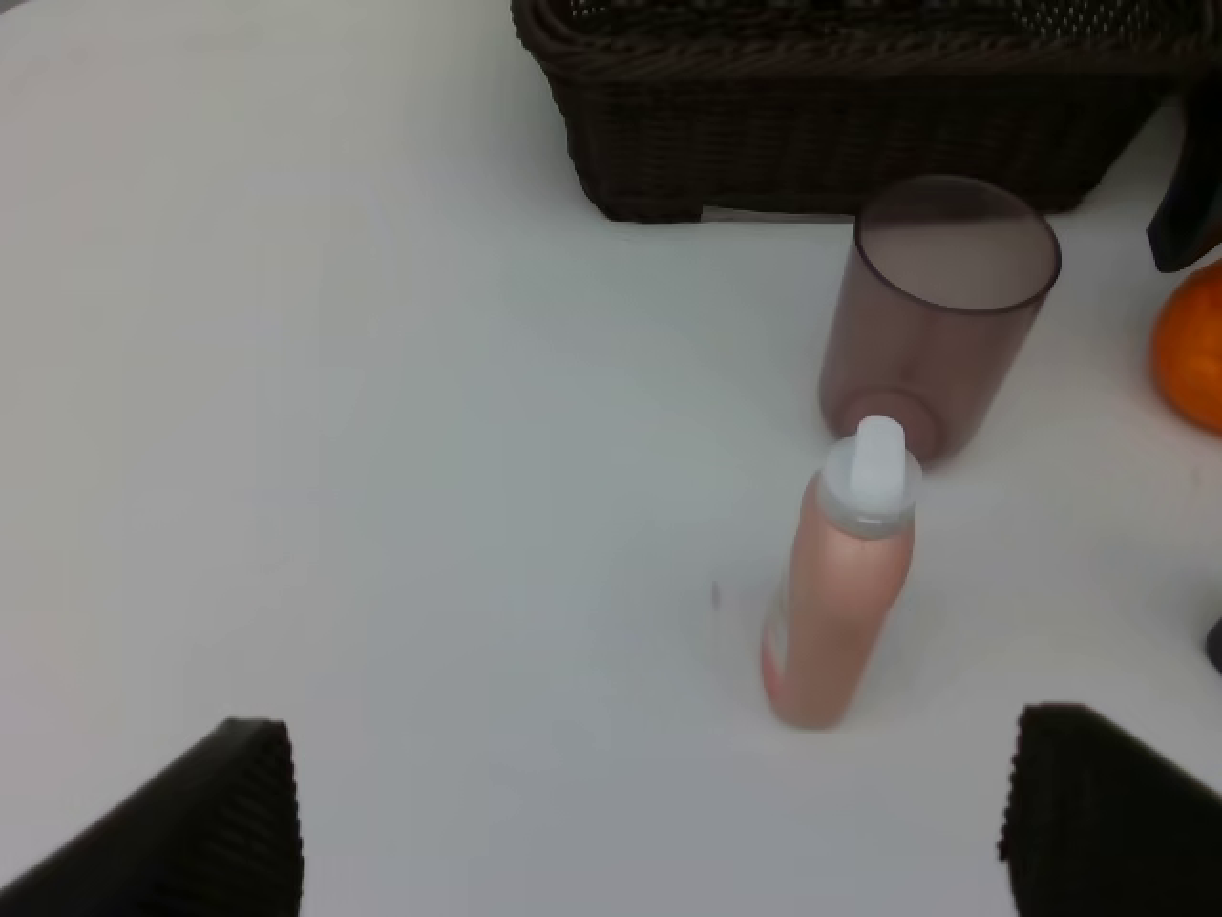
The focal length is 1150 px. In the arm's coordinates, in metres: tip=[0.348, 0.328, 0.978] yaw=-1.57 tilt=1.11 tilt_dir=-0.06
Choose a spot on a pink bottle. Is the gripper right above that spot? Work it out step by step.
Pink bottle: at (839, 593)
Where the gripper would land: below the picture
Offset right in the picture ≈ 0.080 m
Offset up in the picture ≈ 0.130 m
Picture right, in the arm's axes = (cos(yaw), sin(yaw)) = (cos(-1.57), sin(-1.57)) = (0.001, -1.000)
Picture up, in the arm's axes = (-sin(yaw), cos(yaw)) = (1.000, 0.001)
Move = offset right × picture right + offset up × picture up = 0.080 × (0.001, -1.000) + 0.130 × (1.000, 0.001) = (0.130, -0.080) m
New position = tip + move = (0.348, 0.328) + (0.130, -0.080) = (0.478, 0.248) m
Distance to move = √(0.130² + (-0.080)²) = 0.153 m
Lined up (within 0.02 m)? 0.153 ≥ 0.02, so no
